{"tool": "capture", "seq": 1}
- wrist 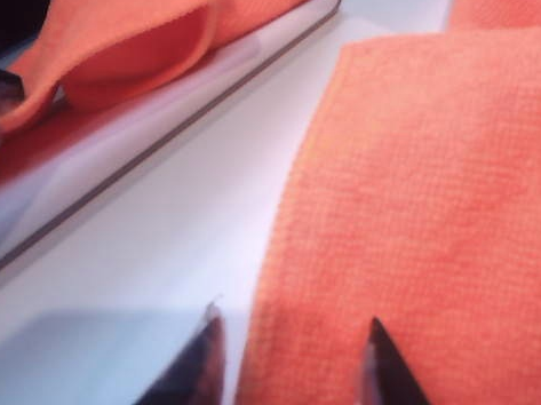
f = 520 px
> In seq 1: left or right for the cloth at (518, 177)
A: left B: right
B: right
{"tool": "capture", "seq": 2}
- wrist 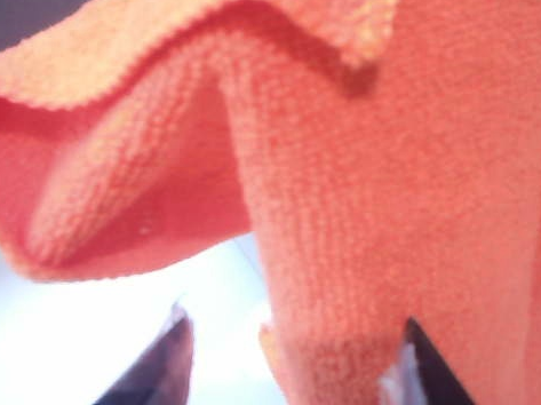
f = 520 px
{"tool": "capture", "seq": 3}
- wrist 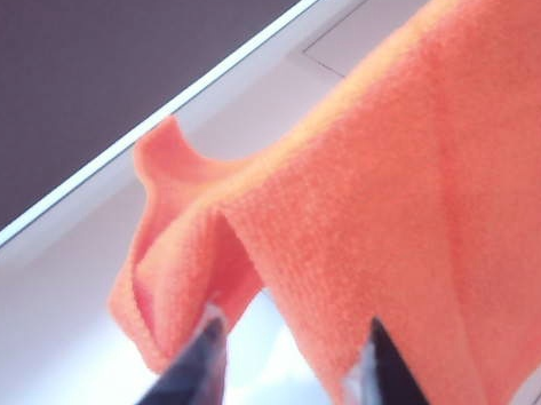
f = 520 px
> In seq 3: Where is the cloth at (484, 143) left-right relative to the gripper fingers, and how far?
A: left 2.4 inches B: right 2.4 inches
B: right 2.4 inches
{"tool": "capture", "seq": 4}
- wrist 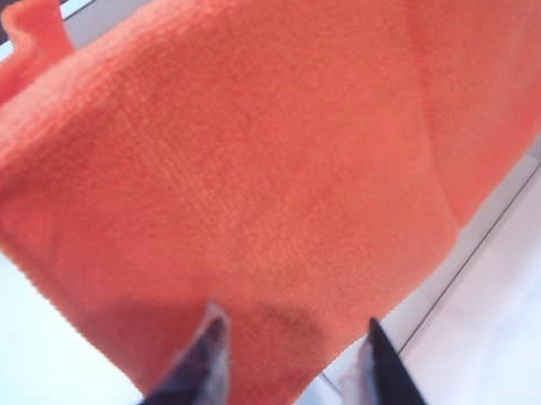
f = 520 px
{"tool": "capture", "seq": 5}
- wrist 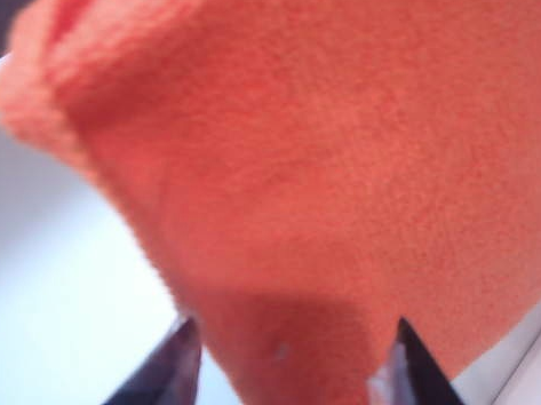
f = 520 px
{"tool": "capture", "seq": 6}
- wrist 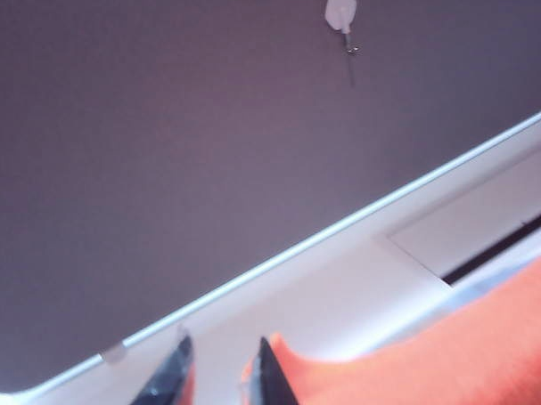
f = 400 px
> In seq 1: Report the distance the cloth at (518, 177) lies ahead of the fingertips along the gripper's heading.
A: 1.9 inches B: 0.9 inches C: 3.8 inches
B: 0.9 inches
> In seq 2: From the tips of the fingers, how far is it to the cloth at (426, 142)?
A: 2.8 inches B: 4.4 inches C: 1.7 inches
C: 1.7 inches
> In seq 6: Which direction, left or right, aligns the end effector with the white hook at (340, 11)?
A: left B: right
B: right
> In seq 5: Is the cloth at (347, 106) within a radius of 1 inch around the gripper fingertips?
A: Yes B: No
B: No
